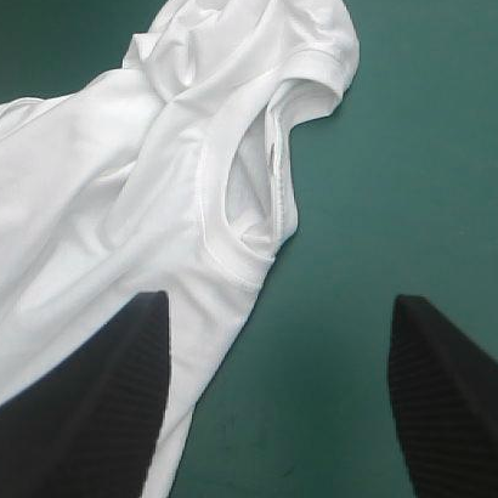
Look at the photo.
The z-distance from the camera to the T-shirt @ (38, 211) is sixteen inches.
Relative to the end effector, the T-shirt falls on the left.
